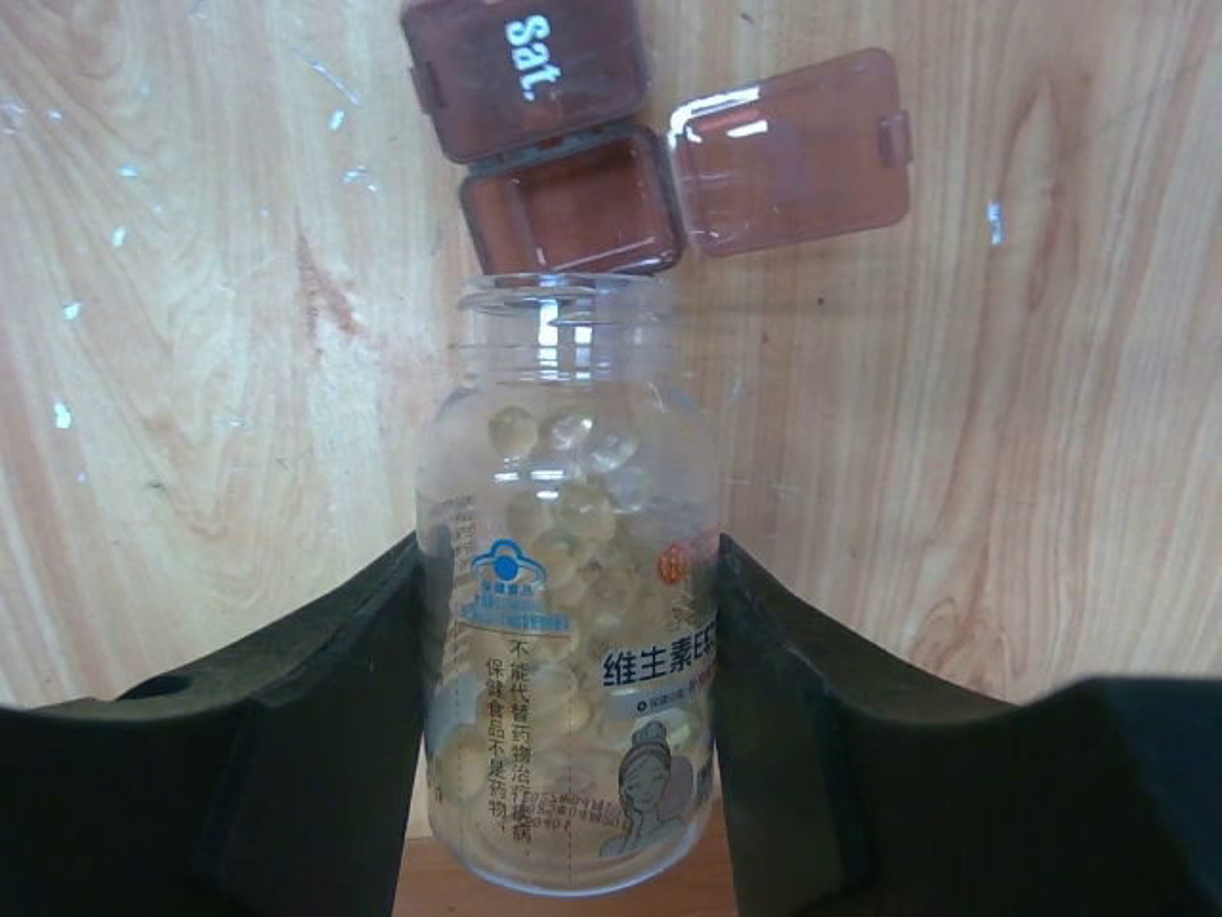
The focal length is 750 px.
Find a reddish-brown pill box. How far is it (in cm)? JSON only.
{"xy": [531, 90], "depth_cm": 12.8}
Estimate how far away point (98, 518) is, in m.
0.183
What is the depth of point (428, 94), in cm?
13.0
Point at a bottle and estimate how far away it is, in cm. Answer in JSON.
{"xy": [566, 482], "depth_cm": 10.5}
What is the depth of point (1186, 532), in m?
0.195
